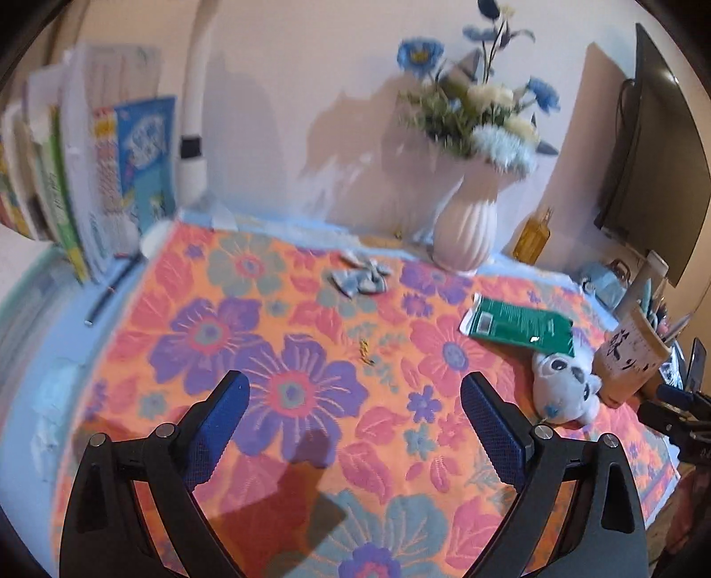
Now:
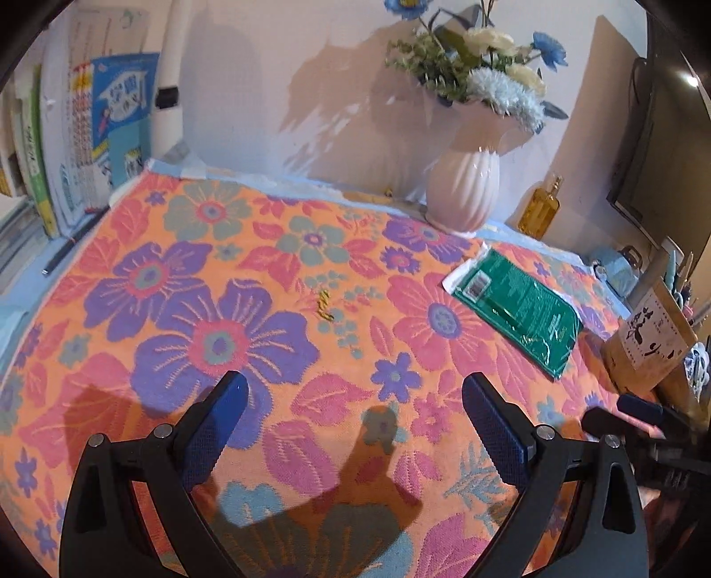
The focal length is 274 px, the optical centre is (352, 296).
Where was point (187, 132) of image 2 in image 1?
[211, 180]
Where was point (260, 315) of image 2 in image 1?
[319, 365]
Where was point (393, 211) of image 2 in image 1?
[404, 256]
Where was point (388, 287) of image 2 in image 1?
[410, 332]
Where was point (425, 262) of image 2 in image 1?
[436, 305]
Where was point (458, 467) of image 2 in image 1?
[472, 465]
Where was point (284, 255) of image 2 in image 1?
[325, 309]
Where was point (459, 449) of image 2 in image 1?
[472, 453]
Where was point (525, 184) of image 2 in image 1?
[519, 216]
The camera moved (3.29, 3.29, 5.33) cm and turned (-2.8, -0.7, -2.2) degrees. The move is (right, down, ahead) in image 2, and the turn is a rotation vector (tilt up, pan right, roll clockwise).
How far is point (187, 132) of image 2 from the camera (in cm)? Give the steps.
Match in image 1: (211, 180)
Lens distortion: too large to triangulate
Depth by eye ≈ 30.2 cm
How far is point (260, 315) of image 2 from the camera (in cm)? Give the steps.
Match in image 1: (319, 365)
Lens distortion: small
With the camera's turn undone = (319, 365) rotated by (2.8, 0.7, 2.2) degrees = (320, 350)
Disparity in x = 320 − 260 = 60 px
Pixels from centre = 320 − 352 = -32 px
Depth = (focal length × move right − pixels from centre × move ahead) ÷ disparity = (274 × 3.29 − (-32) × 5.33) ÷ 60 = (901.46 − (-170.56)) ÷ 60 = 1072.02 ÷ 60 = 17.9 cm
